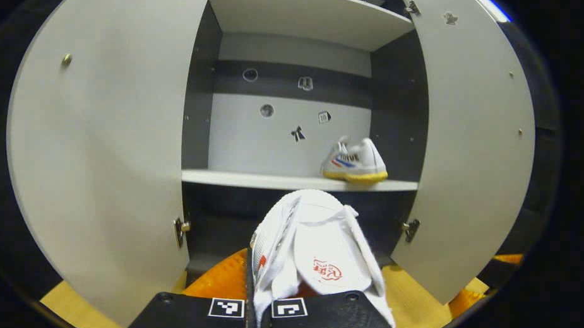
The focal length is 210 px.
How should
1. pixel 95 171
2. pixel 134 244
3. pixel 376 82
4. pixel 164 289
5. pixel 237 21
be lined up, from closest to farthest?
pixel 95 171 → pixel 134 244 → pixel 164 289 → pixel 237 21 → pixel 376 82

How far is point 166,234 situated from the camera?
0.227 m

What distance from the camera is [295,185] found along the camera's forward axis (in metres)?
0.306

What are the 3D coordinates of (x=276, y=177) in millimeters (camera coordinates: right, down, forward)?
(-25, 25, 320)

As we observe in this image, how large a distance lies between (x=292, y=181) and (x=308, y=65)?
16.55 inches

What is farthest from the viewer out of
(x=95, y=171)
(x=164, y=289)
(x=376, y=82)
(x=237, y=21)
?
(x=376, y=82)

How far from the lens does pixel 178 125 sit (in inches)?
9.86

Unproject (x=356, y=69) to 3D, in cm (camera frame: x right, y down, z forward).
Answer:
(21.3, -33.4, 54.9)

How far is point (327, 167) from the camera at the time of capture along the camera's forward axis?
38.3 cm

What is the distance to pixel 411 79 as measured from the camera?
0.385m

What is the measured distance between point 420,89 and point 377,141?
226 mm

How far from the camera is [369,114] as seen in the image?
1.946 ft

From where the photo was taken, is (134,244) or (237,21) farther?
(237,21)

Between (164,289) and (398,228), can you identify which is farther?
(398,228)

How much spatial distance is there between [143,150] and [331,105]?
0.517 meters

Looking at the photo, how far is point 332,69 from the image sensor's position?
1.769ft

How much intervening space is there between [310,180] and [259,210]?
0.313m

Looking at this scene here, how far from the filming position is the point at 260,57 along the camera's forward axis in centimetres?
49.8

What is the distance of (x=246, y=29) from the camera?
0.454 metres

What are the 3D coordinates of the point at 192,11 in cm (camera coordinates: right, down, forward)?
(-14.1, -26.7, 19.4)

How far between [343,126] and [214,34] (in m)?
0.464

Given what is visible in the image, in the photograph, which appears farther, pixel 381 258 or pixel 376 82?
pixel 376 82

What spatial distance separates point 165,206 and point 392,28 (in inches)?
25.73
